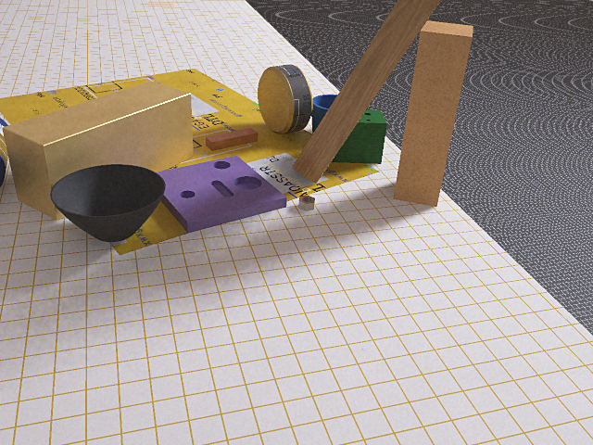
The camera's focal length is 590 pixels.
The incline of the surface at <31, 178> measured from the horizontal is 90 degrees.
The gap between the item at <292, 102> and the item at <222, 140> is 3.0 cm.
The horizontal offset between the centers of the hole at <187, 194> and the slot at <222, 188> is 3.7 cm.
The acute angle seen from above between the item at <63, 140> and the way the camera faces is 32 degrees.
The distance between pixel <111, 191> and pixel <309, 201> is 19.6 cm.
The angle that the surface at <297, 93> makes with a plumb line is 30 degrees.
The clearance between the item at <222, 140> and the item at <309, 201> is 15.6 cm.
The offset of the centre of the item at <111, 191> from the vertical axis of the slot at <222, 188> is 11.6 cm.
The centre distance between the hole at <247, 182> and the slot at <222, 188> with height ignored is 3.0 cm.
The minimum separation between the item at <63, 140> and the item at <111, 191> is 0.4 cm.
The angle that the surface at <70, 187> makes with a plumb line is 29 degrees.
